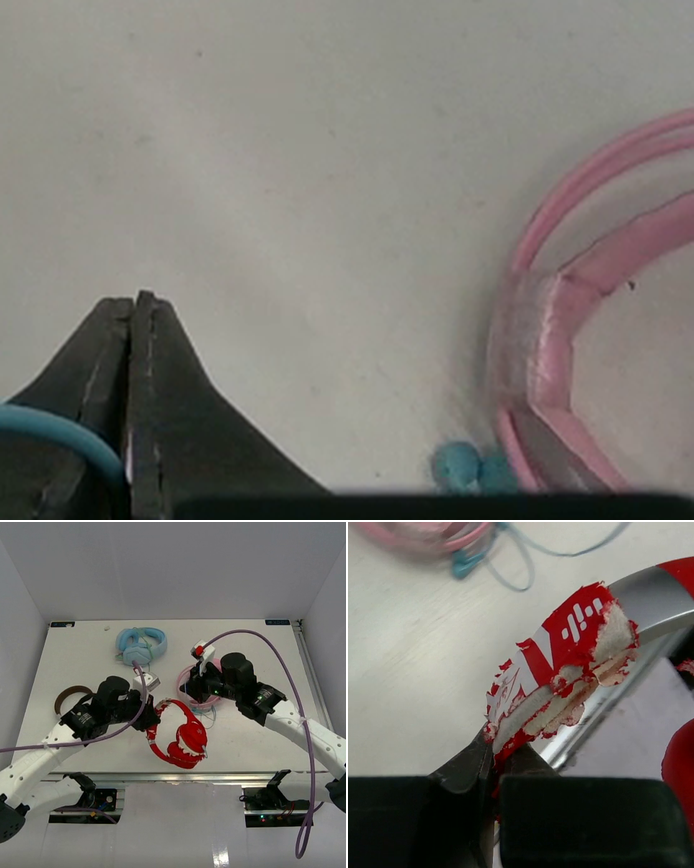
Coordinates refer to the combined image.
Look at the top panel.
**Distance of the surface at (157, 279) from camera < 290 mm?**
no

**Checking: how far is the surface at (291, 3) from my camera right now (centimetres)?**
around 42.1 cm

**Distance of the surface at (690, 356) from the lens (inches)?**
around 15.0 in

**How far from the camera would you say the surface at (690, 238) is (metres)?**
around 0.362 m

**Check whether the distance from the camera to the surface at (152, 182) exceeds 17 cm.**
yes

